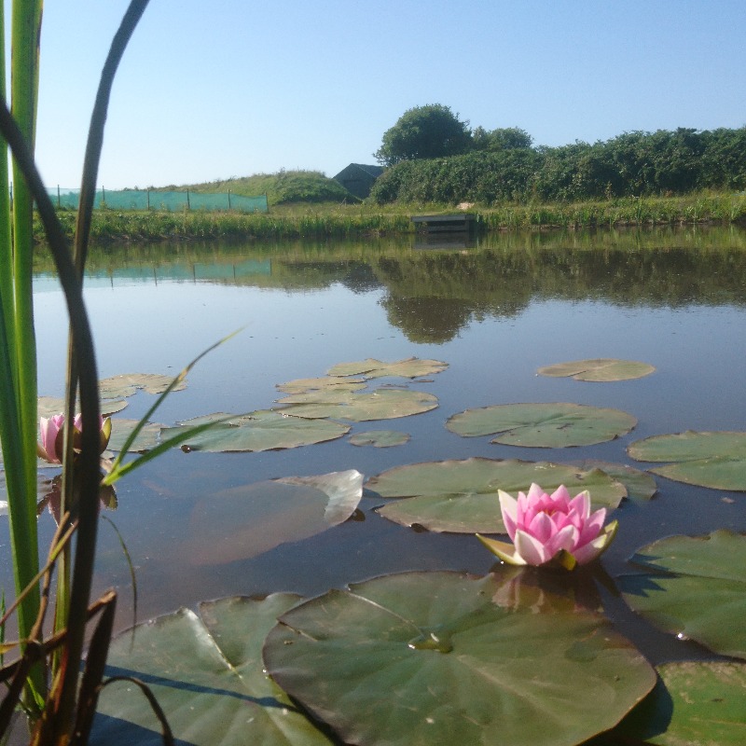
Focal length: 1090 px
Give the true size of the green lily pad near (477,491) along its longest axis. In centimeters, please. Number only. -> 21.9
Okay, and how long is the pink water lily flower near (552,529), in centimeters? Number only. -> 11.6
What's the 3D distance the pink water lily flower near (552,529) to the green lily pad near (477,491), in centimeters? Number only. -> 7.2
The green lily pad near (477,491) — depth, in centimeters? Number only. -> 94.3
